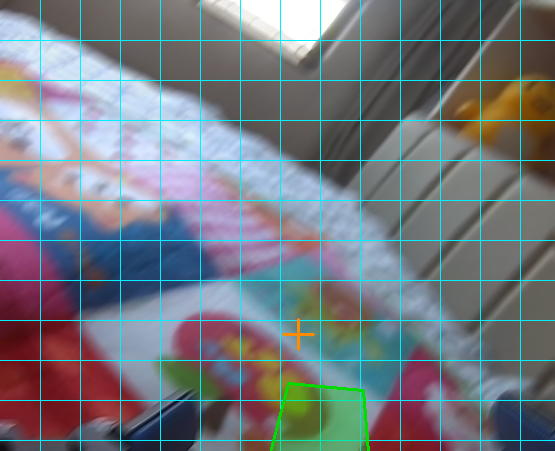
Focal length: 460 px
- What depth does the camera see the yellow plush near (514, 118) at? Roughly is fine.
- 118 cm
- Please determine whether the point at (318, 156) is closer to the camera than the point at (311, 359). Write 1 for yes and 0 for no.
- 0
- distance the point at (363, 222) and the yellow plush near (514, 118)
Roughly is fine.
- 57 cm
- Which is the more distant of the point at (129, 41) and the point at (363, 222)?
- The point at (129, 41)
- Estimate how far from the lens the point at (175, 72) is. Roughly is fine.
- 187 cm
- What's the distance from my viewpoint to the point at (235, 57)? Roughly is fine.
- 191 cm
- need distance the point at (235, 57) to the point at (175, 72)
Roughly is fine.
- 26 cm
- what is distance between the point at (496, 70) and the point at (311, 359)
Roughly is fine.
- 126 cm
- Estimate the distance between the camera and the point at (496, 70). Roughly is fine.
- 127 cm
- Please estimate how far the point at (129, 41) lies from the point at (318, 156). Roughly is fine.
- 101 cm
